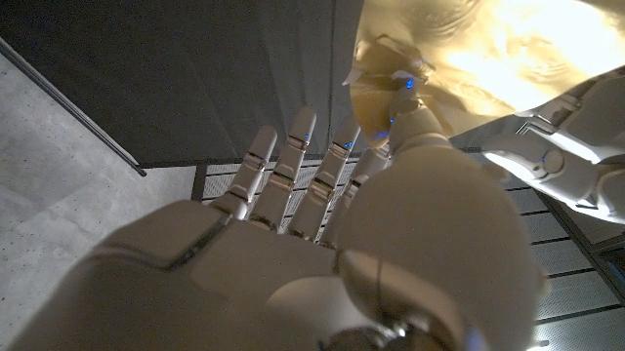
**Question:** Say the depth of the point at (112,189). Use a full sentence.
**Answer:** The point at (112,189) is at a depth of 88.9 cm.

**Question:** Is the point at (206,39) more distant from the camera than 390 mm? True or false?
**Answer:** True.

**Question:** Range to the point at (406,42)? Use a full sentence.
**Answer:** Measured from the camera, the point at (406,42) is 10.0 cm away.

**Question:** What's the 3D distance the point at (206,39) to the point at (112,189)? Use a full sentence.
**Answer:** The estimated distance from the point at (112,189) to the point at (206,39) is 75.5 cm.

